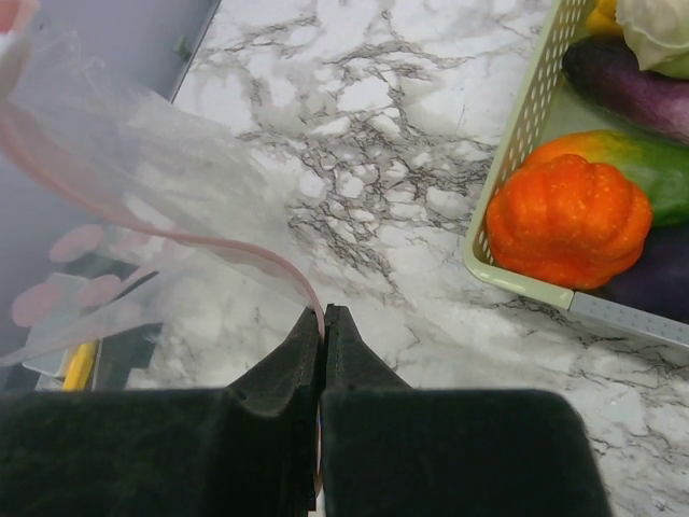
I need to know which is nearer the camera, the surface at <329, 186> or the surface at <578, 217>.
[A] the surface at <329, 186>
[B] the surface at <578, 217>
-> [B] the surface at <578, 217>
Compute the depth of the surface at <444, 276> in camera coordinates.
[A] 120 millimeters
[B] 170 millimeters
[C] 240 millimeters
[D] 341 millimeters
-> [D] 341 millimeters
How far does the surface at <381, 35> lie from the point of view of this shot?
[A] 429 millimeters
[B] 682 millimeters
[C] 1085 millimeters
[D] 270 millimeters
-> [A] 429 millimeters
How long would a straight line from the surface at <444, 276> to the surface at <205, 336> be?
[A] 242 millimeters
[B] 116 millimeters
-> [A] 242 millimeters
